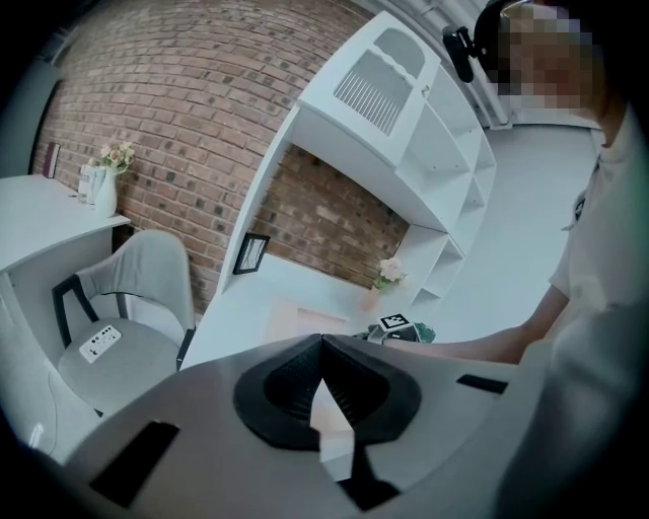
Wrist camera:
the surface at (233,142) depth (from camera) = 46.8 centimetres
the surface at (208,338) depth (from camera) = 24.0 centimetres
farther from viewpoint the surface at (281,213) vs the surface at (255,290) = the surface at (281,213)
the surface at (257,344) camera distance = 29.4 centimetres
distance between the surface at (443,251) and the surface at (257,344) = 97.9 centimetres
